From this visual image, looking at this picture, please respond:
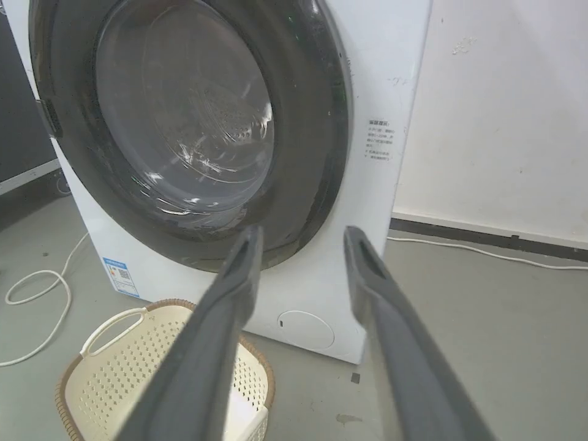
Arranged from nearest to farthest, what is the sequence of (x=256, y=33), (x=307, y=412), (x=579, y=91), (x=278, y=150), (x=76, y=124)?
(x=256, y=33)
(x=278, y=150)
(x=76, y=124)
(x=307, y=412)
(x=579, y=91)

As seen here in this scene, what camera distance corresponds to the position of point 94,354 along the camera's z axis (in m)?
0.48

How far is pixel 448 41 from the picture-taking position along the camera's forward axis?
718 mm

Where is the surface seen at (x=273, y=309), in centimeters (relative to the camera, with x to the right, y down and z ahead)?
(-4.1, 17.2, 58.0)

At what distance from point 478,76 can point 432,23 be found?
173 mm

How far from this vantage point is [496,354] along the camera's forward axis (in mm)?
635

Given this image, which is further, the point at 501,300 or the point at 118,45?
the point at 501,300

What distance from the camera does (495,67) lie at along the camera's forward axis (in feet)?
2.33

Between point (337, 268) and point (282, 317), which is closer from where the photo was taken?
point (337, 268)

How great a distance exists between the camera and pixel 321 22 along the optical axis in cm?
28.2

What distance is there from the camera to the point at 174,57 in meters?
0.41

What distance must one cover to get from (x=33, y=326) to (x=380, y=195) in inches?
33.41

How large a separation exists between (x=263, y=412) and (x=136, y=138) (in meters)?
0.47

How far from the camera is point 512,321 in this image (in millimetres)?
703

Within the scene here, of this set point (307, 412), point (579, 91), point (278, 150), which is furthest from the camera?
point (579, 91)

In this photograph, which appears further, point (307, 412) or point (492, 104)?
point (492, 104)

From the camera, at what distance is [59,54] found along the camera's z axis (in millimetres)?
409

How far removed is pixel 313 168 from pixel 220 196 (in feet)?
0.72

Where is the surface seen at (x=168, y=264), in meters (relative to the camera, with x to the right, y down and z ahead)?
(-0.259, 0.091, 0.614)

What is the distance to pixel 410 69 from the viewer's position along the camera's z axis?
30.2cm

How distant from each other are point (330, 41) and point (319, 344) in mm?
518

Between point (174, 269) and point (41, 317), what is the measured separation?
1.358 feet

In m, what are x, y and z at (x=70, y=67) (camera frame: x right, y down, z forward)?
(-0.328, -0.225, 0.422)
